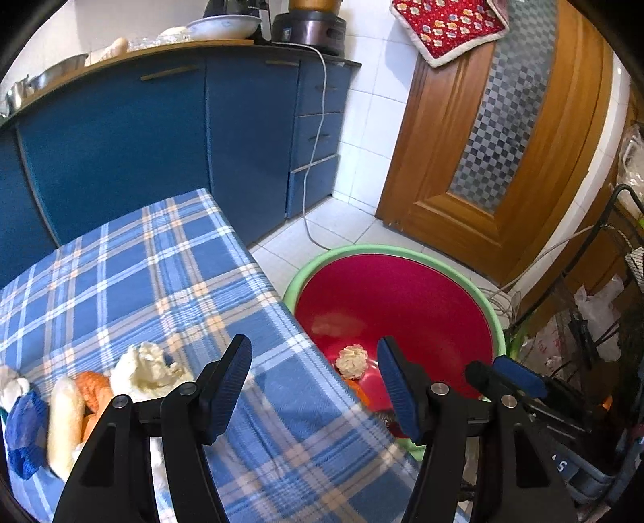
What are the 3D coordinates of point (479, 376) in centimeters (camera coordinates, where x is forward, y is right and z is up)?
(13.0, 10.9, -6.7)

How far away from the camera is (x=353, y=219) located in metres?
1.266

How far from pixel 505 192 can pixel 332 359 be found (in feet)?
3.340

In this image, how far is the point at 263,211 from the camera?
0.958 m

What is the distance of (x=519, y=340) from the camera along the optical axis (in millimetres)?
466

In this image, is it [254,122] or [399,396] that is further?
[254,122]

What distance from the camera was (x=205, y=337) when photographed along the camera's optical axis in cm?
17.4

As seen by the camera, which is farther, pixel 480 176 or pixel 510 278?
pixel 510 278

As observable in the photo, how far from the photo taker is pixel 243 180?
0.766m

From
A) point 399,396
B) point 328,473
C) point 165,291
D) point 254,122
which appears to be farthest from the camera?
point 254,122

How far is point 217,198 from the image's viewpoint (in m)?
0.710

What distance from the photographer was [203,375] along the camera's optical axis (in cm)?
8.2

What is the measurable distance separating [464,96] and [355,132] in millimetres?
573

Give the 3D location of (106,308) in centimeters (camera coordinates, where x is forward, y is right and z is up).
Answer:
(17.1, -19.8, -3.1)

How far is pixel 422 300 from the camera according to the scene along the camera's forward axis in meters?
0.336

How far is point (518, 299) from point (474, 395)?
3.729 feet

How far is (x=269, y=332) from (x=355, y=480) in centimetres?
12.6

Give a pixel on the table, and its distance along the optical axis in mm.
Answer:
(169,278), 206 mm
